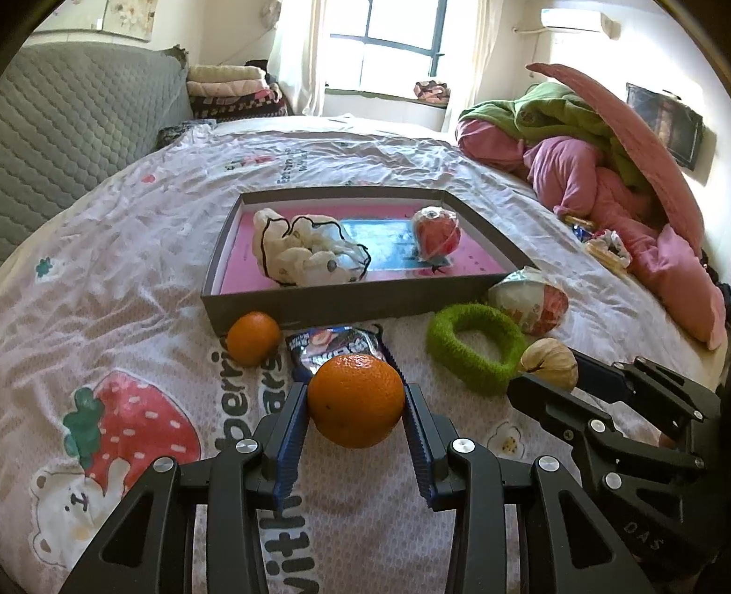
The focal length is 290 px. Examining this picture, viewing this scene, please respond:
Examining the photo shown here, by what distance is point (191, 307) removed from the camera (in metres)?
0.213

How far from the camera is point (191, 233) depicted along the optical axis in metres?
0.296

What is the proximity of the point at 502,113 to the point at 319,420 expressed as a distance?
3.810 feet

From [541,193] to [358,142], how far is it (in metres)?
0.512

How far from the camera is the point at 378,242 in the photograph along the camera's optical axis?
31.3 cm

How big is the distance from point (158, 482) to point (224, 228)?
26.1 centimetres

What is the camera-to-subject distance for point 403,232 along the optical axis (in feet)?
1.121

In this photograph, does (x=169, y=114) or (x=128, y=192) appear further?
(x=169, y=114)

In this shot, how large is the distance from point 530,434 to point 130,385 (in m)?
0.263

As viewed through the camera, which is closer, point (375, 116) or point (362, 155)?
point (362, 155)

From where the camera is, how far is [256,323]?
0.573ft

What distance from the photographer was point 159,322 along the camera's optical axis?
0.193 metres

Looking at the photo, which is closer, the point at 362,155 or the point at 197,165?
the point at 197,165

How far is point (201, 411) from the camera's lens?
13.8cm

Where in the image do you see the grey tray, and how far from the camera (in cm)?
(363,302), 21.3 cm

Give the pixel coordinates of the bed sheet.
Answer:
[129, 257]

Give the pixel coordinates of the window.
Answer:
(387, 42)

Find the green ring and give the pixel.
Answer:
[475, 346]

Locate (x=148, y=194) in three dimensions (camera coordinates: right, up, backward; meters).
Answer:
(-0.385, 0.192, -0.384)

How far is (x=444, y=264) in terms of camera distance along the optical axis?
29.1cm

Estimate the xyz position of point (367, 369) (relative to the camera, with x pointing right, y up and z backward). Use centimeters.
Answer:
(0.1, -2.7, -10.7)
